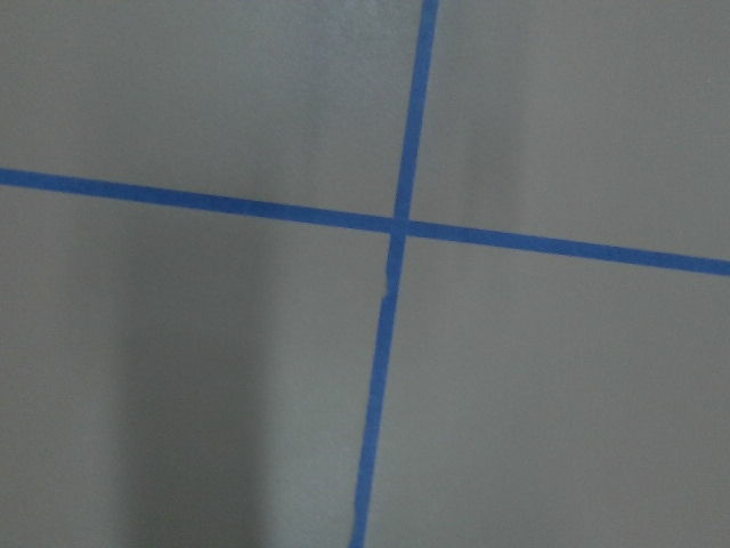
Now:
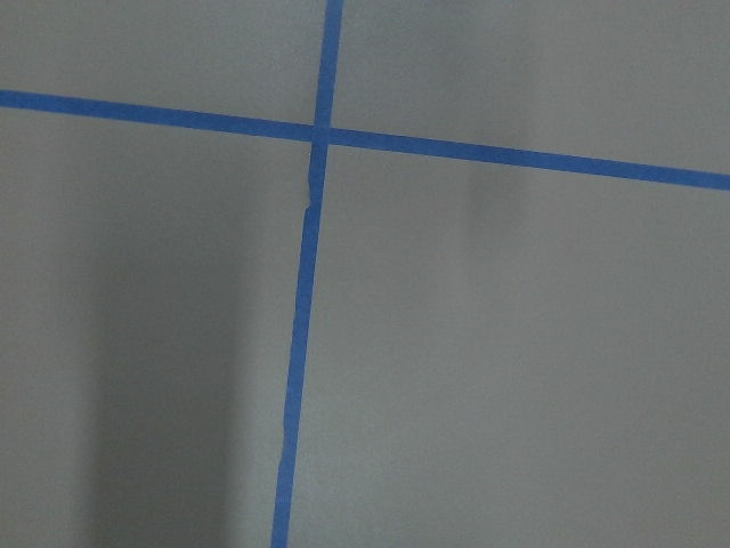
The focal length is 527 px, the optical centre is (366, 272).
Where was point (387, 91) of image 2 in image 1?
[463, 186]
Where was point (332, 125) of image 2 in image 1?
[410, 217]
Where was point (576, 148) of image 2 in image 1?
[644, 242]
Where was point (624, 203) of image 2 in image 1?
[689, 295]
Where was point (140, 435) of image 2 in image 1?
[218, 517]
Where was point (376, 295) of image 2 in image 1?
[449, 382]
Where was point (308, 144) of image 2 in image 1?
[386, 236]
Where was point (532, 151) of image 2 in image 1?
[601, 244]
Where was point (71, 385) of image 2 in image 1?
[151, 467]
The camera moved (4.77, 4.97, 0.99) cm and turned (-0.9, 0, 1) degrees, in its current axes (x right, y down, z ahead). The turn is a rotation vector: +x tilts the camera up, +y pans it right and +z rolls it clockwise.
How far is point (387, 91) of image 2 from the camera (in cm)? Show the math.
Match in image 1: (463, 186)
Lens distortion: small
Without the rotation = (463, 186) rotated by (0.9, 0, -1) degrees = (462, 176)
Parallax in y = 176 - 91 = 85 px
Pixels from centre = 176 - 272 = -96 px
Depth = (focal length * move down - pixels from centre * move ahead) / parallax = (527 * 4.97 - (-96) * 0.99) / 85 = (2619.19 - (-95.04)) / 85 = 2714.23 / 85 = 31.9 cm
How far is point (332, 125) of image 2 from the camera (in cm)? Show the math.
Match in image 1: (410, 217)
Lens distortion: small
Without the rotation = (410, 217) rotated by (0.9, 0, -1) degrees = (409, 208)
Parallax in y = 208 - 125 = 83 px
Pixels from centre = 208 - 272 = -64 px
Depth = (focal length * move down - pixels from centre * move ahead) / parallax = (527 * 4.97 - (-64) * 0.99) / 83 = (2619.19 - (-63.36)) / 83 = 2682.55 / 83 = 32.3 cm
